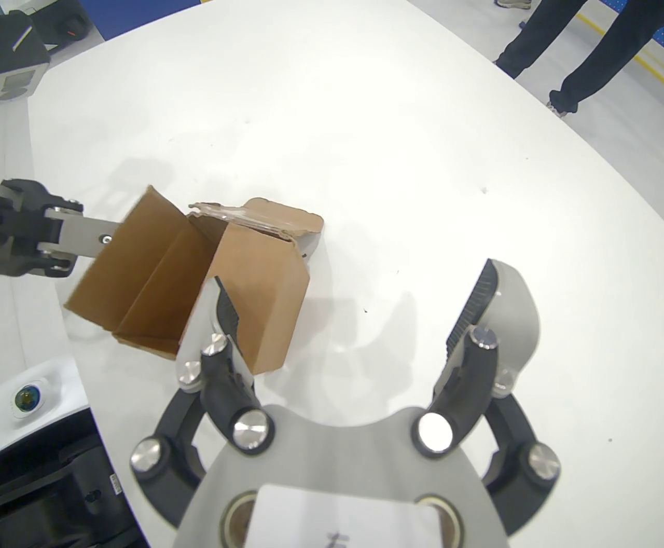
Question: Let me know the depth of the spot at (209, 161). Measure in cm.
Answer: 26.5 cm

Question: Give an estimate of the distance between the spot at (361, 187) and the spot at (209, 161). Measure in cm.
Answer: 16.7 cm

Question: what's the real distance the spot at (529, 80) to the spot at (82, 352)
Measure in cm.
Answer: 210.4 cm

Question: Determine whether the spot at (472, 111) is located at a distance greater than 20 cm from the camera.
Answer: yep

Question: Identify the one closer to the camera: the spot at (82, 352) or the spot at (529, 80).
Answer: the spot at (82, 352)

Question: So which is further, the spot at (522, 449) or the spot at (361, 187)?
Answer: the spot at (361, 187)

